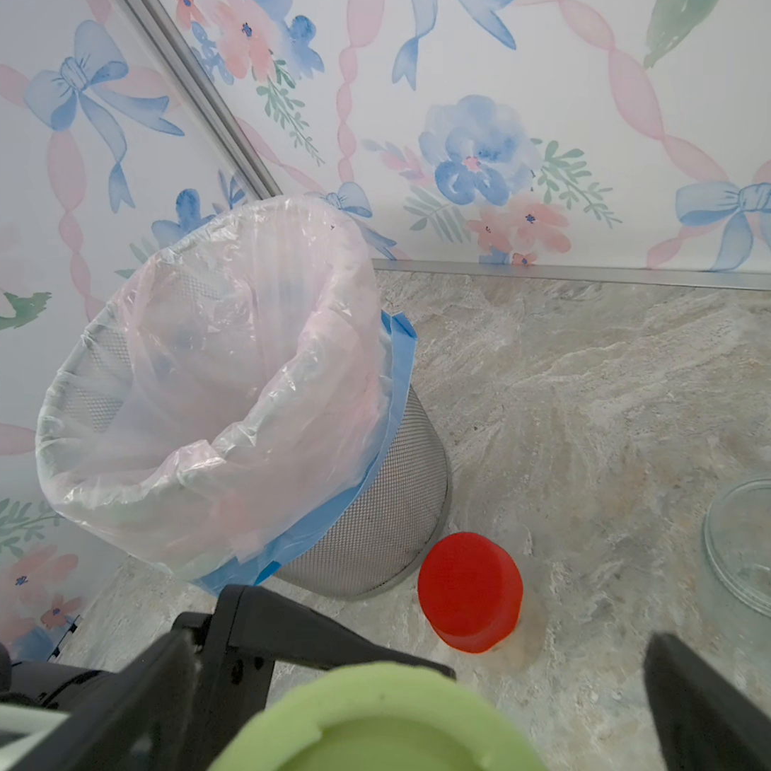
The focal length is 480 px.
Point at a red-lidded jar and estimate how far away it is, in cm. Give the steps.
Location: (471, 588)
Endpoints: (435, 632), (524, 579)
Size in the image = √((524 − 435)² + (632 − 579)²) = 104 px
True size ≈ 6.9 cm
Distance from the camera = focal length × true size ÷ size in the image = 480 × 6.9 ÷ 104 = 31.8 cm
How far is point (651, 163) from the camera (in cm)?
50.4
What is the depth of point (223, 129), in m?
0.74
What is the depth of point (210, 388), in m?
0.47
